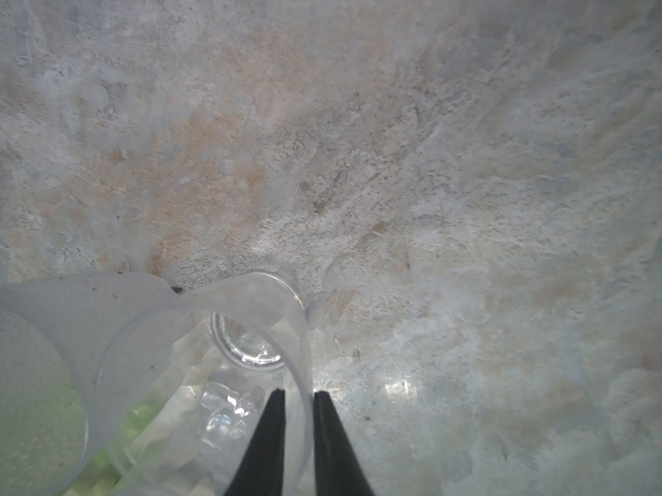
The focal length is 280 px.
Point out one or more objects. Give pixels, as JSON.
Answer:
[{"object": "clear tumbler", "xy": [147, 356]}]

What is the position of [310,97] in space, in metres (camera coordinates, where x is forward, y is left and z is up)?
(0.145, 0.012, 0.074)

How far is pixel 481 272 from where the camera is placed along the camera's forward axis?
158 mm

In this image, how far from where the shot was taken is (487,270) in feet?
0.517

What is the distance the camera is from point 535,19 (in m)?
0.140

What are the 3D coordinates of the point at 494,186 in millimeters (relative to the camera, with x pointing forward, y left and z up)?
(151, -82, 29)

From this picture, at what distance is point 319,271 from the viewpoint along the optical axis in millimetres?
159

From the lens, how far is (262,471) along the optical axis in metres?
0.061

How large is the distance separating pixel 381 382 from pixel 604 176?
149 millimetres

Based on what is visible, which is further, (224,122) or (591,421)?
(591,421)

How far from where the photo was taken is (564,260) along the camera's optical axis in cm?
15.7

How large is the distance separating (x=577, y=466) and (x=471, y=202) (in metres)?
0.152

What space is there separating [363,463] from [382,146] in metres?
0.177

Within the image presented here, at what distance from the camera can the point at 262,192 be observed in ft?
0.500

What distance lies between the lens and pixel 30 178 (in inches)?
5.95

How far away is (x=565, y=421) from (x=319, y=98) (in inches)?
8.35

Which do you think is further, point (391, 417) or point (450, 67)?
point (391, 417)
